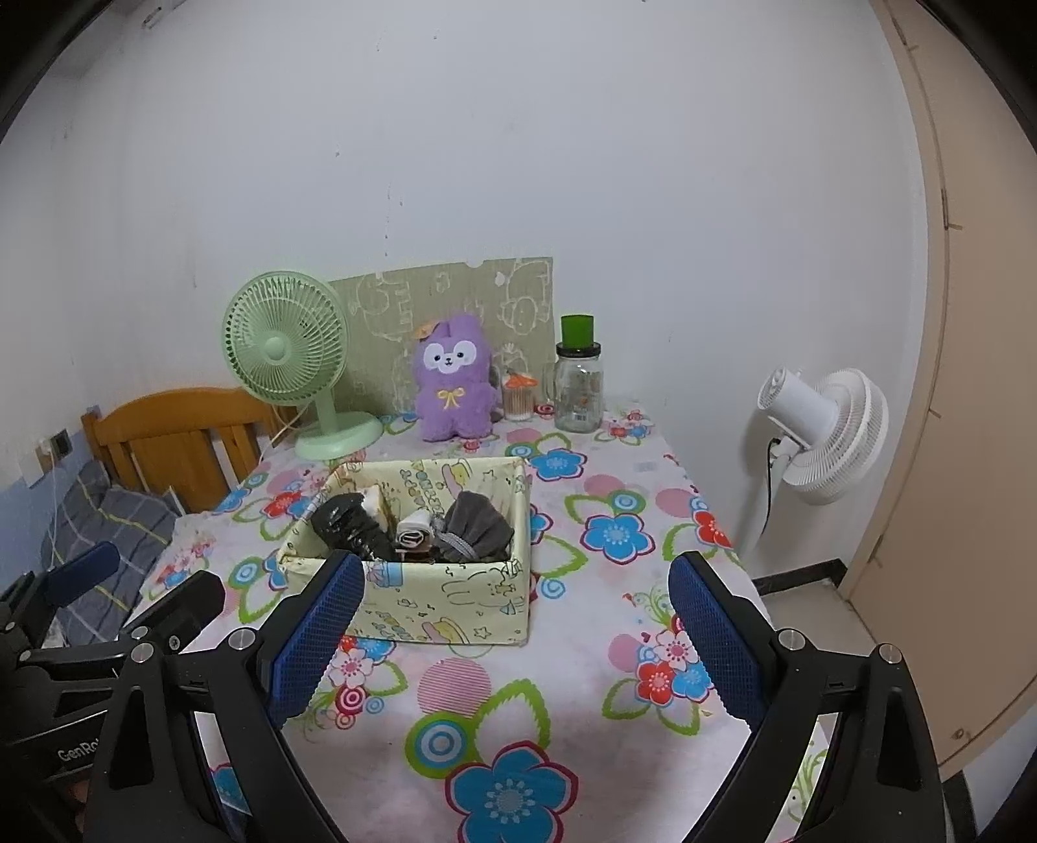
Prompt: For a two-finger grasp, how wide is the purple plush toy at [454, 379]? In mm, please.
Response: 125 millimeters

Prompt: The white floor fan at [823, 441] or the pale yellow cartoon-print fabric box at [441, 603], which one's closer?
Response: the pale yellow cartoon-print fabric box

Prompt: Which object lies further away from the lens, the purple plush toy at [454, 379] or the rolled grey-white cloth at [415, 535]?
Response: the purple plush toy

